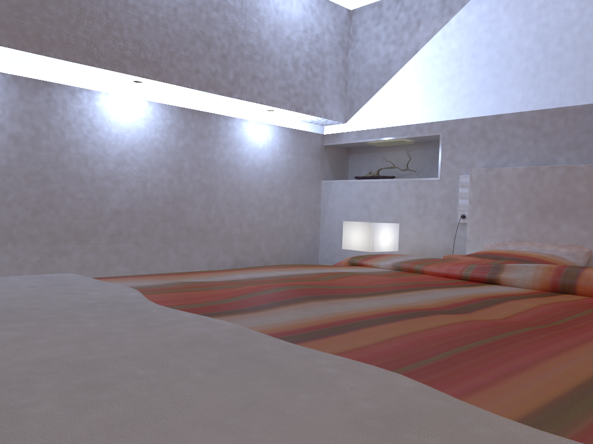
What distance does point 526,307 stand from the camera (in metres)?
1.26

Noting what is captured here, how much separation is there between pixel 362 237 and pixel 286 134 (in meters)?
1.12

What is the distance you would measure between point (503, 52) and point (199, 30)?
174 cm

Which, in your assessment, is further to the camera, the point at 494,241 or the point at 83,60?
the point at 494,241

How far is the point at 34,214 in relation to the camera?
2570mm

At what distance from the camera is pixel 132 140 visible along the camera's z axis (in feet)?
9.52

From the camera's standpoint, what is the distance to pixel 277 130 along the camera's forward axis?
3637 millimetres

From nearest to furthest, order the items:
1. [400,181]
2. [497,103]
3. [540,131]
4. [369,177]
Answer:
[540,131] → [497,103] → [400,181] → [369,177]

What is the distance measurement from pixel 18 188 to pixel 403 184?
2262mm

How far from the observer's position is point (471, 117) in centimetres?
307

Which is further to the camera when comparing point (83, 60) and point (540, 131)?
point (540, 131)

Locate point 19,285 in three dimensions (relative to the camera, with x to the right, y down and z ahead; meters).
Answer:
(-0.60, 0.14, 1.12)

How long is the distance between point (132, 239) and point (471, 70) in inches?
87.6

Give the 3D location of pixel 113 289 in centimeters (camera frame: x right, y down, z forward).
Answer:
(-41, 15, 114)

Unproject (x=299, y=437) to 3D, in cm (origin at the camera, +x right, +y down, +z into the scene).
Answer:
(0, 18, 43)

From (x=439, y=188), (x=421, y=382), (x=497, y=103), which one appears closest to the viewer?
(x=421, y=382)

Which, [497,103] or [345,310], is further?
[497,103]

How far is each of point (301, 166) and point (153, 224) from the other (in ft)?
4.13

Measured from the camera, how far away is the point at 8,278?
118 centimetres

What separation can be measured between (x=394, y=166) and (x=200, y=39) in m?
1.60

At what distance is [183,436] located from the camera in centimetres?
43

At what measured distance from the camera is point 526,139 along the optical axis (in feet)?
9.28

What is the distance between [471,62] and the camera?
3.08 meters
